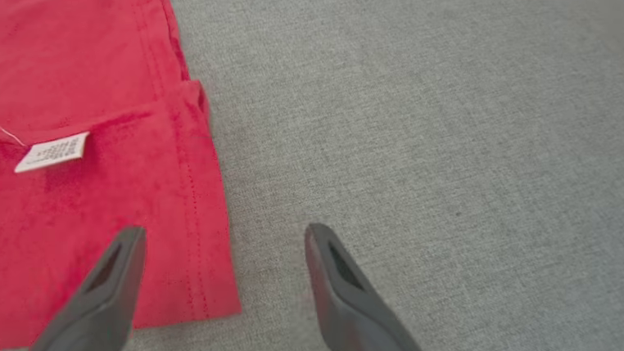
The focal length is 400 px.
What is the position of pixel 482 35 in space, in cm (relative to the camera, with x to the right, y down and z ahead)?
(9.0, -7.4, 24.4)

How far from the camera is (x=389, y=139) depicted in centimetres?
19.6

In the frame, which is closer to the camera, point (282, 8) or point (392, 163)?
point (392, 163)

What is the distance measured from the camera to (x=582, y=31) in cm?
25.5

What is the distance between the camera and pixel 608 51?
0.812 ft

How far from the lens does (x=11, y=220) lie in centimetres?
15.4

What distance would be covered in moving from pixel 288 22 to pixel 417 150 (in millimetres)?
106

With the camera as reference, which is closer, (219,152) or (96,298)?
(96,298)

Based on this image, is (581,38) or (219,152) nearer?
(219,152)

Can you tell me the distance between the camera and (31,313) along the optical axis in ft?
0.440

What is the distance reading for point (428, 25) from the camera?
24.4 centimetres

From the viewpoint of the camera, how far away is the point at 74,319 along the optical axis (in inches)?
2.67

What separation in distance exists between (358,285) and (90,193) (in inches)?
5.22

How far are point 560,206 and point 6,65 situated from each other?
0.940 ft

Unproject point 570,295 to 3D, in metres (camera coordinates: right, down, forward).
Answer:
(0.099, 0.047, 0.167)

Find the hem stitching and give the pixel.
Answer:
[193,227]

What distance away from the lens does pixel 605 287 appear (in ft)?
0.558

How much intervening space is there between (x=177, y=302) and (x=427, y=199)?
113 mm
